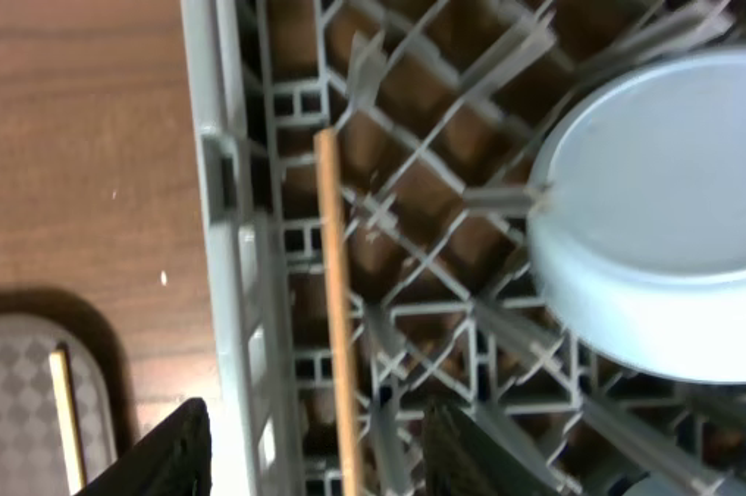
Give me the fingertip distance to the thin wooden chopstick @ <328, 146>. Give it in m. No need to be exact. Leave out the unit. 0.15
